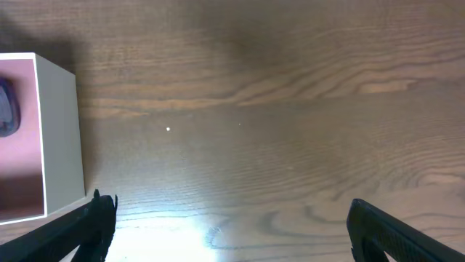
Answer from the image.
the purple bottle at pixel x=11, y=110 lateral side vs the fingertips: Left.
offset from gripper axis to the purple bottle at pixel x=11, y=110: 0.314 metres left, 0.042 metres down.
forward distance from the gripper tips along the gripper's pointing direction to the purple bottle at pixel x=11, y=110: 0.241 metres.
